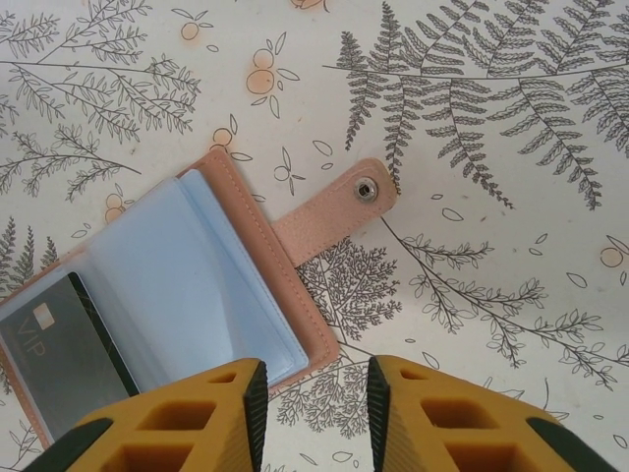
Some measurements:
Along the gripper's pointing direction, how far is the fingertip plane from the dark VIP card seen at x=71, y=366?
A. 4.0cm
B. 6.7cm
B
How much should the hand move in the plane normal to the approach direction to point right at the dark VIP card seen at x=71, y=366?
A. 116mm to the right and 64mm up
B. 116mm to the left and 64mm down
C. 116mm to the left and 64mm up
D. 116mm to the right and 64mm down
B
